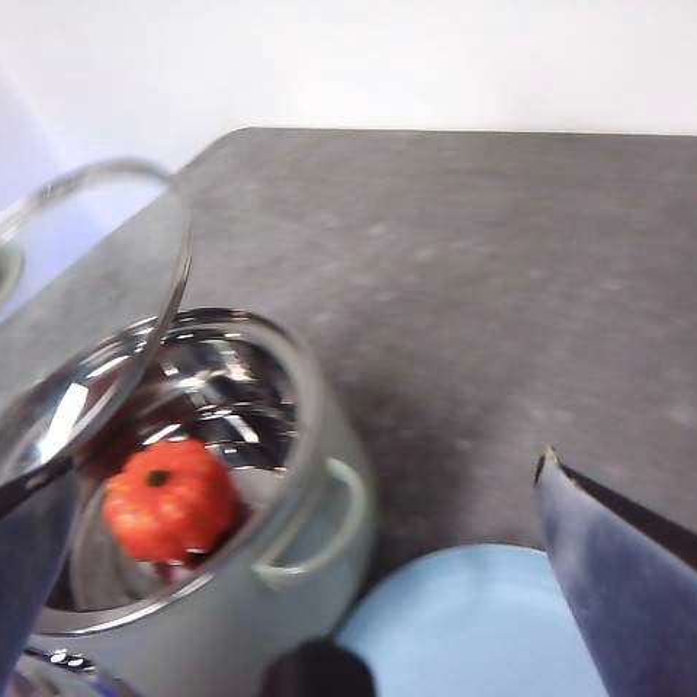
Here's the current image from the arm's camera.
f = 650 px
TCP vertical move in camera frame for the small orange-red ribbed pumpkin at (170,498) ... Down
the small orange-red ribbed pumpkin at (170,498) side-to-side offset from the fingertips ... 0.083 metres to the left
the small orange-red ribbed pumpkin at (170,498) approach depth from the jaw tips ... 0.221 metres
